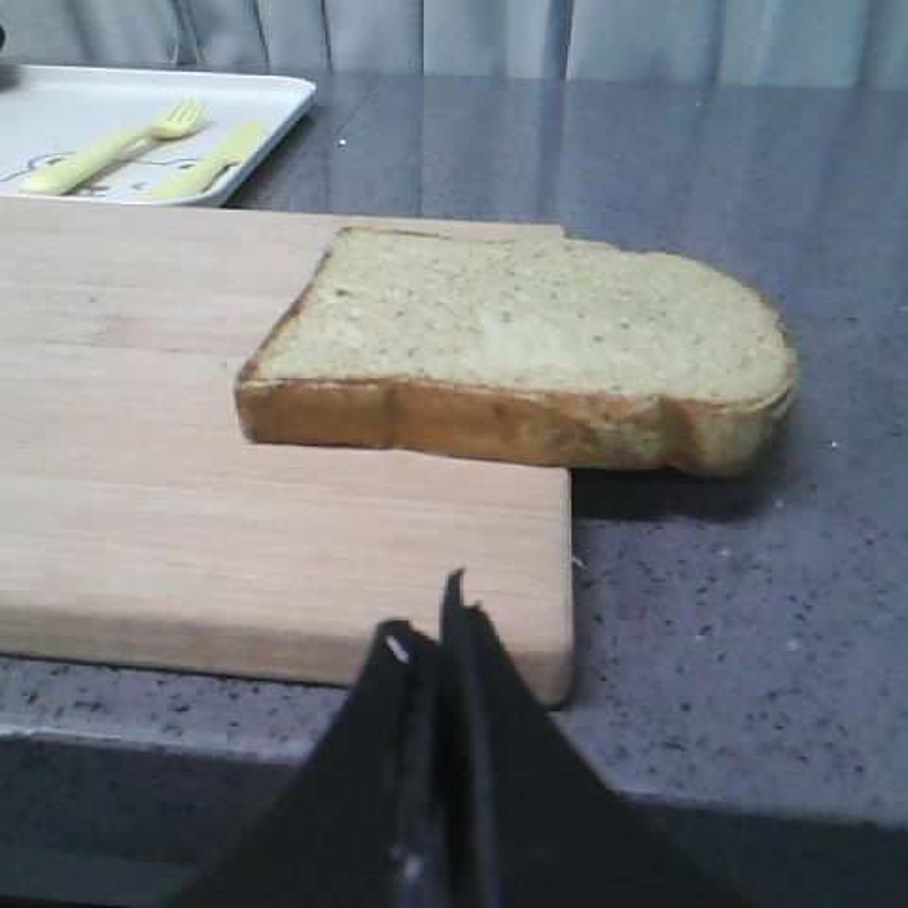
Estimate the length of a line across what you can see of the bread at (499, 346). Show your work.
Real size ~ 14.0 cm
Opposite edges: (275, 328), (797, 372)
Size in pixels = sqrt((797 - 275)**2 + (372 - 328)**2) = 524 px
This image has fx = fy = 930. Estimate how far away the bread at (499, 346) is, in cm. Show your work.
Distance = focal length * real size / size in pixels = 930 * 14.0 / 524 = 24.8 cm
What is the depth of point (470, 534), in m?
0.21
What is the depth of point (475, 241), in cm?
32.1
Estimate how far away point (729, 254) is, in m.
0.41
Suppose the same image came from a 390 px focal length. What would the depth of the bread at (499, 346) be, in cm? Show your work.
Distance = focal length * real size / size in pixels = 390 * 14.0 / 524 = 10.4 cm
